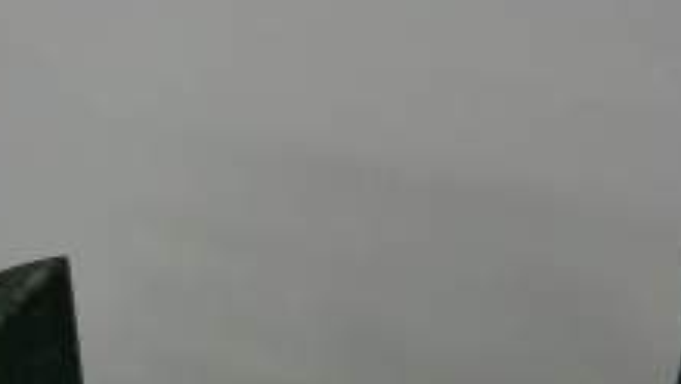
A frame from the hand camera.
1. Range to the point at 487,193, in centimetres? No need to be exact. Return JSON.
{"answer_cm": 17}
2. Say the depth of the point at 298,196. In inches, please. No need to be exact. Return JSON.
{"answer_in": 7}
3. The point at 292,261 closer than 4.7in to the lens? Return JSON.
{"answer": false}
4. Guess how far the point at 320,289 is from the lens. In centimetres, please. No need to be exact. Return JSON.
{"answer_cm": 15}
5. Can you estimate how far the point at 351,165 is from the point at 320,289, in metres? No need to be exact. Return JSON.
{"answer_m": 0.04}
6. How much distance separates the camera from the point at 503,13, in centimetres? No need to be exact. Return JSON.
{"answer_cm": 22}
